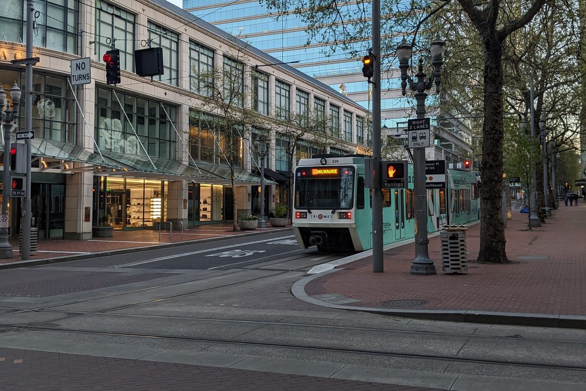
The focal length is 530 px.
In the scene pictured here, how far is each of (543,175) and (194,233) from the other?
3172cm

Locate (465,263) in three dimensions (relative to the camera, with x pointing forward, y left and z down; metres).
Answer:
(13.05, -4.24, 1.67)

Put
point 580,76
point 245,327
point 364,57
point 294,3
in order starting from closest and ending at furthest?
point 245,327
point 364,57
point 294,3
point 580,76

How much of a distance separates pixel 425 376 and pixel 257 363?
1.92 m

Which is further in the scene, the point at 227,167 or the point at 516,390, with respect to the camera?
the point at 227,167

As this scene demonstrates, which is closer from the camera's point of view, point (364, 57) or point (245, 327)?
point (245, 327)

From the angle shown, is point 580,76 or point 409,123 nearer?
point 409,123

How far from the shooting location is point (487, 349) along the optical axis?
6.68m

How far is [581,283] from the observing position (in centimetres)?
1093

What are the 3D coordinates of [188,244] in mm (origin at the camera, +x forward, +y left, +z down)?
(26000, 5113, 2404)

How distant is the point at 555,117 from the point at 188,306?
124 feet

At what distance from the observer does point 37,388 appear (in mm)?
5410

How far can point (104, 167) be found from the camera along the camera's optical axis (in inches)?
1064

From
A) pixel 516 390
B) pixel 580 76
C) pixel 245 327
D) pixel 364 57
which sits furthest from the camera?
pixel 580 76

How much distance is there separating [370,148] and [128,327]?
57.8 m

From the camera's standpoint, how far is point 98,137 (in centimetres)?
3047

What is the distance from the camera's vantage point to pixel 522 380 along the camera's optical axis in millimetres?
5438

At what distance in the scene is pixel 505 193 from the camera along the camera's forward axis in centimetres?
3231

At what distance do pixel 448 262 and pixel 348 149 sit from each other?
2059 inches

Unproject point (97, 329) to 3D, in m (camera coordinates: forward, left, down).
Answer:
(8.39, 3.09, 2.11)

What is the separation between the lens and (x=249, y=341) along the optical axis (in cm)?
737

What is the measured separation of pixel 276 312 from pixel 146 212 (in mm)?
28361

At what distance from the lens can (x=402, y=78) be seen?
529 inches
